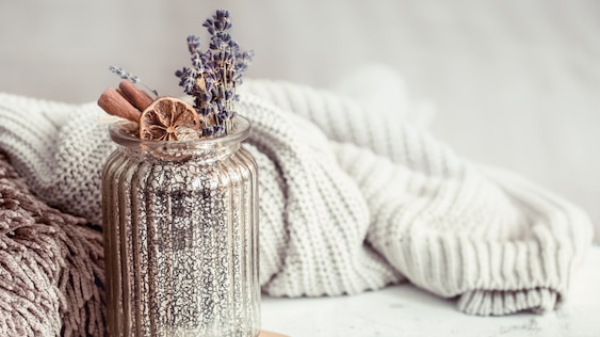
Question: Please report the distance between the lens and the spot at x=12, y=160. Answer in millimeters. Digits only.
Answer: 1020

Question: camera to the cinnamon stick at x=117, y=105 distance pls
Answer in millimeters. Digits only.
Answer: 888

Question: From the camera, how far is the dried lavender sprig at x=215, y=75? Answer in millimeters. Digits only.
Answer: 887

Question: Depth of the jar rim at x=194, y=143 from the viewer? Answer in millimeters. Digits only.
Answer: 872

Question: I need to know which of the glass jar at x=181, y=249 and the white knitted blanket at x=340, y=199 is farther from the camera.
Answer: white knitted blanket

Question: Roughly how far is the spot at x=446, y=191 from the glass jar at x=181, y=249 in the actual scene? Answer in millimeters. Digits only.
Answer: 311

Question: What distance is the dried orange slice at x=168, y=119 from the camera at? Answer in millimeters. Digits only.
Answer: 889

Question: Range to the spot at x=88, y=238? Answer in millimeters. Digits only.
Answer: 966

